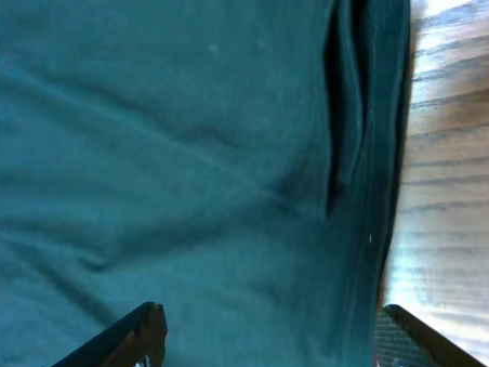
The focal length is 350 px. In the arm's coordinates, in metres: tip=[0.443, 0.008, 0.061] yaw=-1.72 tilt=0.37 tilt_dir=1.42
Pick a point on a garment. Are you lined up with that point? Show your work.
Garment: pixel (166, 139)
Where the gripper would land: (326, 212)
Offset right in the picture: about -0.081 m
Offset up in the picture: about 0.024 m
Picture right, in the arm's axes = (cos(yaw), sin(yaw)) = (cos(-1.72), sin(-1.72)) = (-0.149, -0.989)
Picture up, in the arm's axes = (-sin(yaw), cos(yaw)) = (0.989, -0.149)
Move = offset right * picture right + offset up * picture up = -0.081 * (-0.149, -0.989) + 0.024 * (0.989, -0.149) = (0.036, 0.077) m
Target = tip + move = (0.443, 0.008) + (0.036, 0.077) = (0.479, 0.085) m
Distance to move = sqrt(0.036^2 + 0.077^2) = 0.085 m
Lined up (within 0.02 m)? 0.085 >= 0.02, so no
